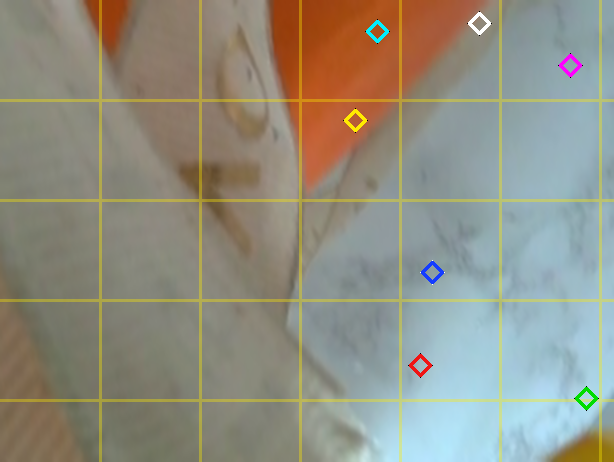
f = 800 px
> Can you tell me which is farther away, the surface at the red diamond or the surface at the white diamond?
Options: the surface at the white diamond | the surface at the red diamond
the surface at the red diamond
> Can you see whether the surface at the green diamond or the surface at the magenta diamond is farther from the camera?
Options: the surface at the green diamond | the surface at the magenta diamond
the surface at the green diamond
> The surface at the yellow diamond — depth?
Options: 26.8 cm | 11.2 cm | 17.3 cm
17.3 cm
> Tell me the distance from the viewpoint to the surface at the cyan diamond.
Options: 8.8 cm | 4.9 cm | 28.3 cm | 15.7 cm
15.7 cm
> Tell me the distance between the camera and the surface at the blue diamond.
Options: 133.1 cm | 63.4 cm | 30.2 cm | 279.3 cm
30.2 cm
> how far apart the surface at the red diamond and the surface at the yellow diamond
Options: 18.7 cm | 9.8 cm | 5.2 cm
18.7 cm
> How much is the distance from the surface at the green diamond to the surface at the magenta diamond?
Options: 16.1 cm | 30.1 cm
30.1 cm
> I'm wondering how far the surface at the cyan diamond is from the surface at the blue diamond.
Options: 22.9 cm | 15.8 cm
15.8 cm
